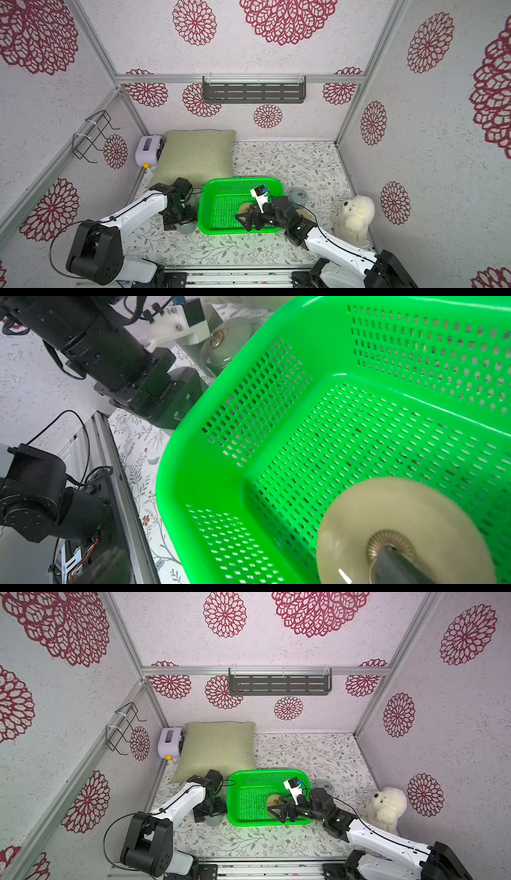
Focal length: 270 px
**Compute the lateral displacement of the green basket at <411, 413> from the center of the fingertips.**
Right: 153 millimetres

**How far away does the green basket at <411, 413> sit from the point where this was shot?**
About 259 millimetres

